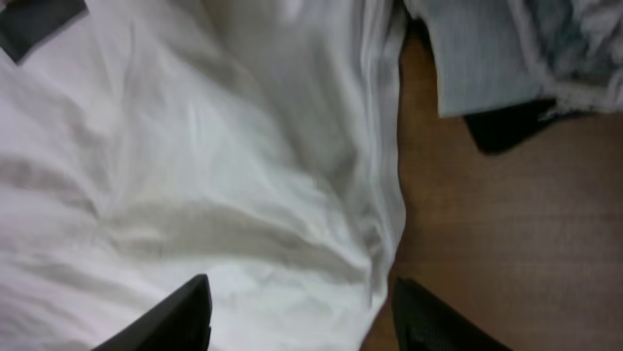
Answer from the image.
> distance from camera to the surface at <77, 202>?
The surface at <77, 202> is at a depth of 8.3 in.
> How far is the surface at <469, 302> from the surface at <537, 292>?
In the real scene, the surface at <469, 302> and the surface at <537, 292> are separated by 1.5 in, point to point.
> Report the depth value at the surface at <420, 85>.
Seen from the camera, the surface at <420, 85> lies at a depth of 5.7 in.
> Is the camera closer to the surface at <32, 211> than to the surface at <204, 66>?
no
> does the surface at <537, 292> sit further than 2.9 in away from the lens
yes
> whats closer to the camera the surface at <469, 302> or the surface at <208, 54>
Of the surface at <208, 54> and the surface at <469, 302>, the one nearer the lens is the surface at <208, 54>.
> distance the surface at <208, 54> and the surface at <32, 211>
Going straight from the surface at <208, 54> to the surface at <32, 211> covers 7.2 in.
> what is distance between the surface at <77, 202> and the surface at <204, 66>
The Euclidean distance from the surface at <77, 202> to the surface at <204, 66> measures 5.5 in.
